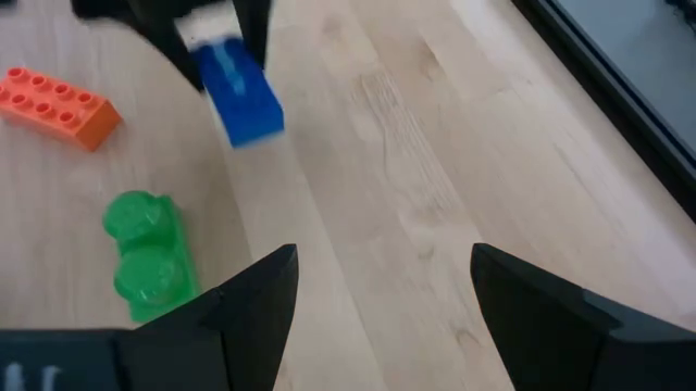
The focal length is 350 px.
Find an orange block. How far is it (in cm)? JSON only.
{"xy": [47, 104], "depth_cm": 20.6}
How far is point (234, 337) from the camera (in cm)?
6.3
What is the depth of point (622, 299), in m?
0.216
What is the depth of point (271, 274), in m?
0.082
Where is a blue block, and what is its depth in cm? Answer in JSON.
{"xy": [237, 87], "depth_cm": 19.6}
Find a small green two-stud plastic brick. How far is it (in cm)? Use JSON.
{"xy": [156, 281], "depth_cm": 15.8}
